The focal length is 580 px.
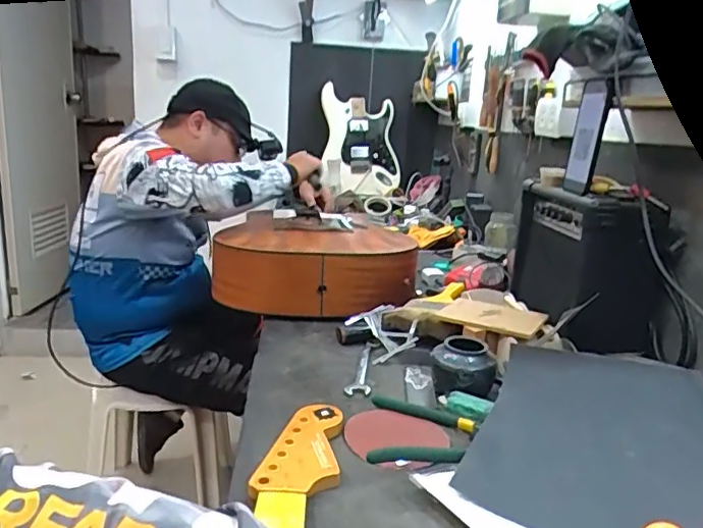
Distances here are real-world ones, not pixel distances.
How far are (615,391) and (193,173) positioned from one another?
83.4 centimetres

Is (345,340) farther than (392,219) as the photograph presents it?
No

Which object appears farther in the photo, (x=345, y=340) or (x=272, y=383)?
(x=345, y=340)

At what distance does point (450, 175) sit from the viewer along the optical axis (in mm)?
1897

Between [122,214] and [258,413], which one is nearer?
[258,413]

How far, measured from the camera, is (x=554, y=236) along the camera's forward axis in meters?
0.94

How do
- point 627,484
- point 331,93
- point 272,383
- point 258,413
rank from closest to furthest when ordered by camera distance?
point 627,484 < point 258,413 < point 272,383 < point 331,93

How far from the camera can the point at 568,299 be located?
83.6 cm

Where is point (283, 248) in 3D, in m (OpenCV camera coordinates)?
(-0.118, -0.028, 1.012)

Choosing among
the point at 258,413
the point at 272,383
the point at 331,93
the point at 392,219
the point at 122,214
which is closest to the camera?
the point at 258,413

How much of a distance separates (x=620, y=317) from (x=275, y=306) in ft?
1.95

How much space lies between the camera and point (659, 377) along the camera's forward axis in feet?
1.95

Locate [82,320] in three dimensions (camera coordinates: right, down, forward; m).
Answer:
(-0.633, 0.133, 1.361)

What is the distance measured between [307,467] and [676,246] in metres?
0.58

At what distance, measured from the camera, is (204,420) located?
1.46 m

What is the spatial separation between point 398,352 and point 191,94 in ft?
2.37

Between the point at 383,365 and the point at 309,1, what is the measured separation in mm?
1626

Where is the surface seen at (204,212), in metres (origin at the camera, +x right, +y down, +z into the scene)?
(-0.284, -0.099, 1.120)

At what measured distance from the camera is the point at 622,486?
1.716 ft

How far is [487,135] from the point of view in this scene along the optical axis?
1.62 metres

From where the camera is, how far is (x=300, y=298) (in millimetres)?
1087

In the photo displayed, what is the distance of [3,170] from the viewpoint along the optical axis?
222.0 centimetres

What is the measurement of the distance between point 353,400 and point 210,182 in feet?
1.82
